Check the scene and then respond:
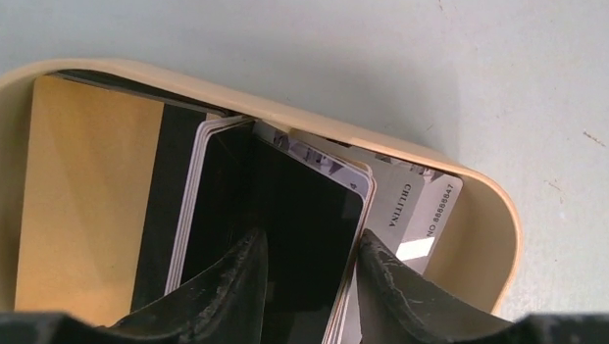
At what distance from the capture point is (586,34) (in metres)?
0.183

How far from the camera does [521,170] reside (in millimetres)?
197

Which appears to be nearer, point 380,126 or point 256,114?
point 256,114

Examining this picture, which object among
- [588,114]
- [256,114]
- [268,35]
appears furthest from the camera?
[588,114]

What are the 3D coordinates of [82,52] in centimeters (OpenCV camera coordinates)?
(-7.9, -4.2, 15.2)

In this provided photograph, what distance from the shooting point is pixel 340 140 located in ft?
0.461

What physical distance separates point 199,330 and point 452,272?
0.148 metres

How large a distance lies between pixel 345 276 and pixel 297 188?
3.3cm

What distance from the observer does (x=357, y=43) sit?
16.8 centimetres

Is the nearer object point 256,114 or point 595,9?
point 256,114

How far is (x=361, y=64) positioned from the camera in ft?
0.558

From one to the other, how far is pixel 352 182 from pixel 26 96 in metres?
0.097

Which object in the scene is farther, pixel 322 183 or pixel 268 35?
pixel 268 35

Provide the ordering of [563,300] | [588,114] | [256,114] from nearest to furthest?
1. [256,114]
2. [588,114]
3. [563,300]

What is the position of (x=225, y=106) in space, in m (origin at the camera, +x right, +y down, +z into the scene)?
(-0.023, -0.019, 0.125)

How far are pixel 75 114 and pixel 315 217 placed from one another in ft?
0.255

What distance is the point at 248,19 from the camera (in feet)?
0.519

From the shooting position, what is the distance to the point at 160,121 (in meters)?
0.128

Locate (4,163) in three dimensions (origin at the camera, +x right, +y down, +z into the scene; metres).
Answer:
(-0.089, -0.003, 0.127)

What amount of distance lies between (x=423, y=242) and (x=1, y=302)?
0.503 ft

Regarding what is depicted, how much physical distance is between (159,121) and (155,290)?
0.186 feet

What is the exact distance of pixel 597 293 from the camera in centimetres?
23.0

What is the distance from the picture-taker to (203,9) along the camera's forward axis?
155mm
